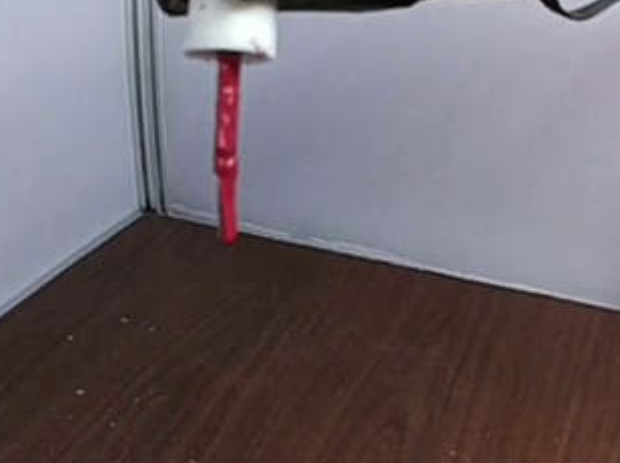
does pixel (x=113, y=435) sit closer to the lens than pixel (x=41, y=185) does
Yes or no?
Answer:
yes
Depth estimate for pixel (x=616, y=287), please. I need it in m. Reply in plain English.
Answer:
Measured from the camera, pixel (x=616, y=287) is 0.729 m away.
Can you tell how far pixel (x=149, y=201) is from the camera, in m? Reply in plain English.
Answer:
From where the picture was taken, pixel (x=149, y=201) is about 0.933 m away.
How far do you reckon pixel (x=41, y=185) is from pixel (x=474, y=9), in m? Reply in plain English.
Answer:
A string stretched from pixel (x=41, y=185) to pixel (x=474, y=9) would measure 0.518 m.
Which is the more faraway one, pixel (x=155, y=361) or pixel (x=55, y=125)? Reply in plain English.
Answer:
Between pixel (x=155, y=361) and pixel (x=55, y=125), the one lying at greater depth is pixel (x=55, y=125).
